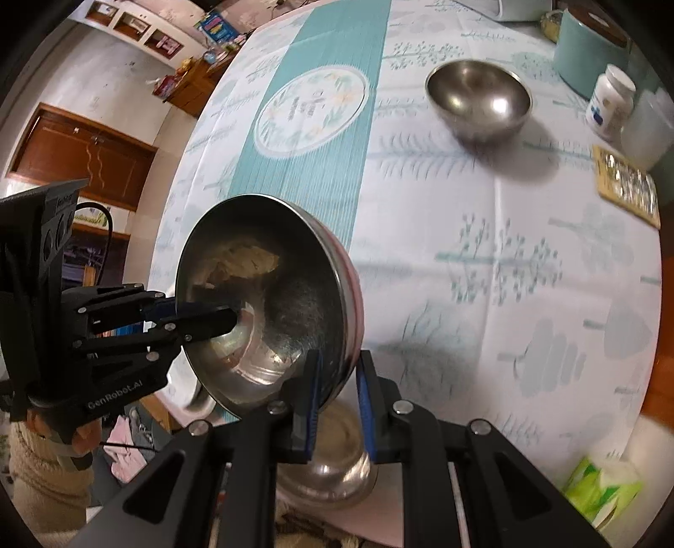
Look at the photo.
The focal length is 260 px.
how far away is pixel <149, 184> from pixel <341, 495>
Give it in meters.
3.221 metres
Who is nearer to the camera, pixel <341, 495> or pixel <284, 122>?
pixel <341, 495>
Estimate the real-world distance between pixel <268, 317> and pixel <395, 422>. Give it in meters.
0.104 metres
Distance of pixel <278, 360> from the lens? Give it in meters.
0.148 metres
Range to pixel <268, 317>? Give it in meters.
0.152 metres
What is the distance between the camera and pixel <149, 184>? Give it in meters.
2.161 metres
